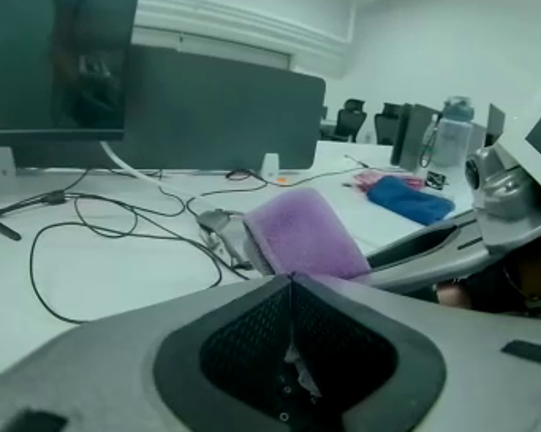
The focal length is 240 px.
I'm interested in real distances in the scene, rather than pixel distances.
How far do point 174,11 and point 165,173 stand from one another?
3.12 meters

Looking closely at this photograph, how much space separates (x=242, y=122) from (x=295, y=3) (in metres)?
3.38

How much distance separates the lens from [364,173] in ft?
1.96

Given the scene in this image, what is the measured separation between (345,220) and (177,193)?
0.29 metres

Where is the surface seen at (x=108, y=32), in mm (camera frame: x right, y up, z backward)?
(-217, 222, -219)

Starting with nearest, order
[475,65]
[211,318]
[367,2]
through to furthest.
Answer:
[211,318] < [475,65] < [367,2]

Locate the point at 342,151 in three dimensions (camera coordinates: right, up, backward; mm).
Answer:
(324, 284, -1017)

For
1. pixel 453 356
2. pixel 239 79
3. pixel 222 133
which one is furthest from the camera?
pixel 222 133

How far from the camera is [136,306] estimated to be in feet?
0.65

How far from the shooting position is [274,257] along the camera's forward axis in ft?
0.46

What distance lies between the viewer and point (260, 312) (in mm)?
90

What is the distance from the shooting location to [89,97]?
9.80 inches

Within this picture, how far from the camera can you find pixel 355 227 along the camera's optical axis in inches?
14.99

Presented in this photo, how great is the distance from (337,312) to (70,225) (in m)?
0.34

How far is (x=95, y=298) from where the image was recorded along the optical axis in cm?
19.3

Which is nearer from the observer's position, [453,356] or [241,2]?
[453,356]

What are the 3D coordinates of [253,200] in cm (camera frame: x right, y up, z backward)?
(-3.0, 2.8, -44.2)

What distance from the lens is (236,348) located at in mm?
79

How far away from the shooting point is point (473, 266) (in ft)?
0.24

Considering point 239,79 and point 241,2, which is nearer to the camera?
point 239,79

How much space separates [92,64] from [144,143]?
0.678ft

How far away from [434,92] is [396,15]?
130.1 cm

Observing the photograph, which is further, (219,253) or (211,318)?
(219,253)
